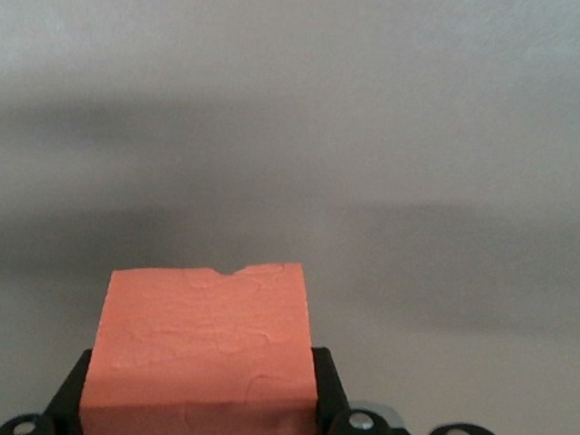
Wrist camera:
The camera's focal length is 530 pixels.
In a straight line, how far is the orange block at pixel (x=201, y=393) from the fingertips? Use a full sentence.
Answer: The orange block at pixel (x=201, y=393) lies roughly 4.3 cm from the fingertips.
